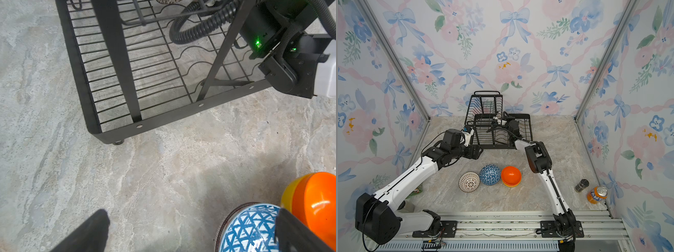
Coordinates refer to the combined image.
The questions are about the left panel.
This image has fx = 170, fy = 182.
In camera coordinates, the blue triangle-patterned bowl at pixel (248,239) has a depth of 19.1 centimeters.
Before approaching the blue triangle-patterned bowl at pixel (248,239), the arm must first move 6.3 centimeters right and 11.0 centimeters down.
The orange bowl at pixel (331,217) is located 28.4 centimeters from the end effector's fingertips.
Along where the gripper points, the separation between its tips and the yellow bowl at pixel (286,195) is 12.2 centimeters.
